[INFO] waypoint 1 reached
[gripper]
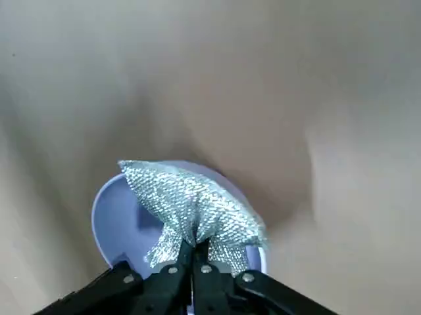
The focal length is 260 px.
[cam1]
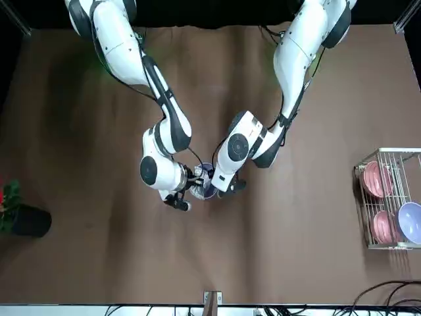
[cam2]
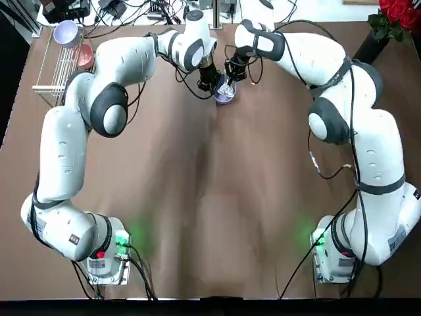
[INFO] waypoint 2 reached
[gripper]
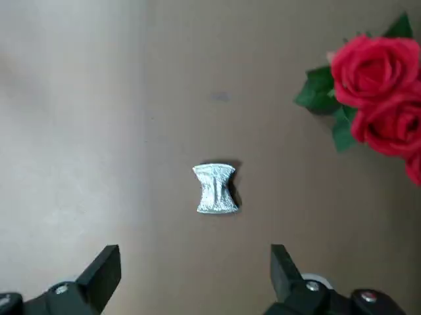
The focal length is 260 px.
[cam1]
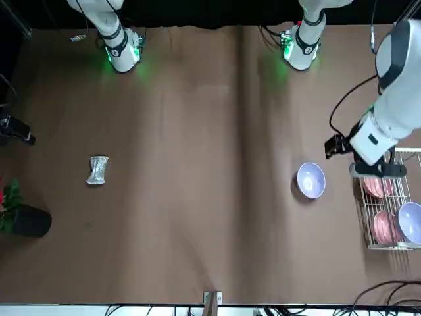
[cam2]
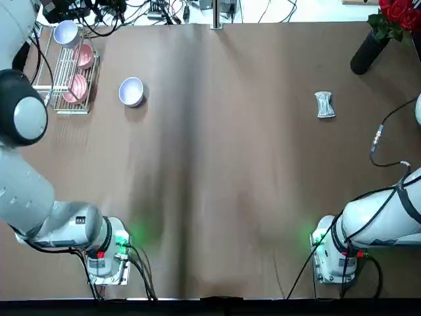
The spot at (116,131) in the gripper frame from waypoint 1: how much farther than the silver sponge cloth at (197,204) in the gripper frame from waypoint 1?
0.10 metres
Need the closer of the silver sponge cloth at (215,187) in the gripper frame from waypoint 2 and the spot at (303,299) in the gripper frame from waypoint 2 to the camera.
the spot at (303,299) in the gripper frame from waypoint 2
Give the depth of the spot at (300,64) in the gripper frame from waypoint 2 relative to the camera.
0.55 metres
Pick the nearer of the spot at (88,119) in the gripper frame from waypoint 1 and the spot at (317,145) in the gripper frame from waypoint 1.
the spot at (317,145) in the gripper frame from waypoint 1
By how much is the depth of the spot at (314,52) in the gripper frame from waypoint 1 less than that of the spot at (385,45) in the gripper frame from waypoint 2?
0.06 metres
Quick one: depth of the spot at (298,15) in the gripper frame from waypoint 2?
0.53 metres
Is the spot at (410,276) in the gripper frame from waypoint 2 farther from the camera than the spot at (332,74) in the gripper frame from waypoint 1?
yes
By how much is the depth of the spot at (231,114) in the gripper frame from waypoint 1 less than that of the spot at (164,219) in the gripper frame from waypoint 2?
0.42 metres
